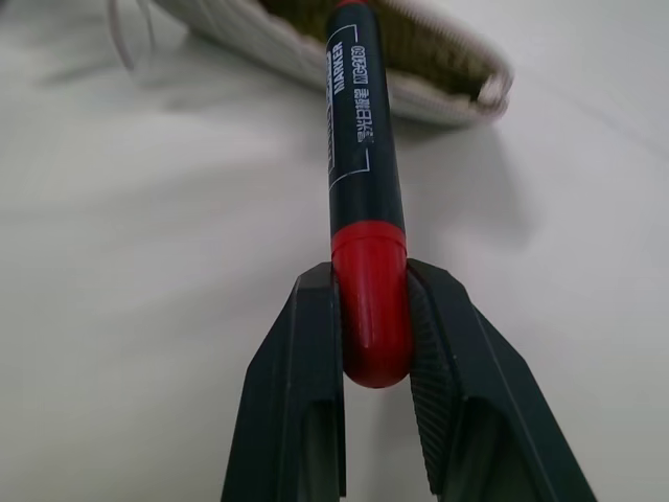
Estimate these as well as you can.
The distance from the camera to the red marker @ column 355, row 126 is 10.5 cm.
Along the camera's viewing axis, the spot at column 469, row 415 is 6.0 cm out.
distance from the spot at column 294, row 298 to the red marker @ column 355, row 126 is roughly 5.1 cm
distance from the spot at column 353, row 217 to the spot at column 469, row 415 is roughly 4.9 cm
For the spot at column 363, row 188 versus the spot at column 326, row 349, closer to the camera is the spot at column 326, row 349.
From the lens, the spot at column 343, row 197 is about 9.8 cm away.
